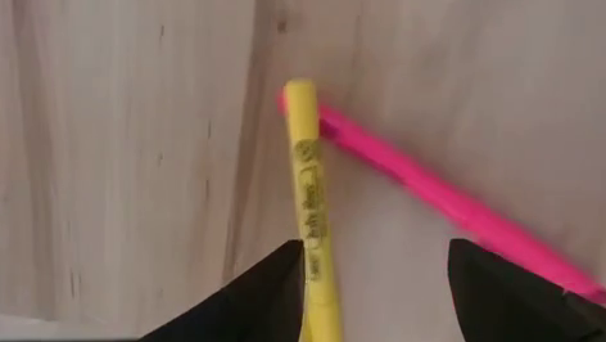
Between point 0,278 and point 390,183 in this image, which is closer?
point 390,183

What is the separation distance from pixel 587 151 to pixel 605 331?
102 millimetres

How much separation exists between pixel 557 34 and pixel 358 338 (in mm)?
131

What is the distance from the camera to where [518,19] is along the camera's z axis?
0.13m

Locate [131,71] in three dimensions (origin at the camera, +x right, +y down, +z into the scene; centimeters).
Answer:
(-5.8, -3.4, 14.8)

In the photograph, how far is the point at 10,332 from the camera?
0.583ft

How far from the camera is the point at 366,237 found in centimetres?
15.2

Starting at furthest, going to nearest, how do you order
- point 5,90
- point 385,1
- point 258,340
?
1. point 5,90
2. point 385,1
3. point 258,340

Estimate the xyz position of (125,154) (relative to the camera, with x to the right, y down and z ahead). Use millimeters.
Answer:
(-63, -6, 155)

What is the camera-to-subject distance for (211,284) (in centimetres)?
16.4

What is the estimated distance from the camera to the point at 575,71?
0.13 metres

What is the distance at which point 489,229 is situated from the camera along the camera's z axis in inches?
5.40

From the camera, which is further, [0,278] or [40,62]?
[0,278]

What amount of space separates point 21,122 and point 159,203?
0.06 m

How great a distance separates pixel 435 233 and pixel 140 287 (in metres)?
0.12

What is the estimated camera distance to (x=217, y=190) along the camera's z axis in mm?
155

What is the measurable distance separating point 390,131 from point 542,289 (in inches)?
3.18

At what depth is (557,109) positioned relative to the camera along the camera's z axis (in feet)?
0.44

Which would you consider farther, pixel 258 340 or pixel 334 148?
pixel 334 148

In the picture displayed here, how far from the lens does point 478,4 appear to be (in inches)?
5.14

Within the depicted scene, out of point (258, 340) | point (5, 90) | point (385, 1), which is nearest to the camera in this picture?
point (258, 340)

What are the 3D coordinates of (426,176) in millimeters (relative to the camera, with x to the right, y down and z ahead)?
(42, 2, 138)
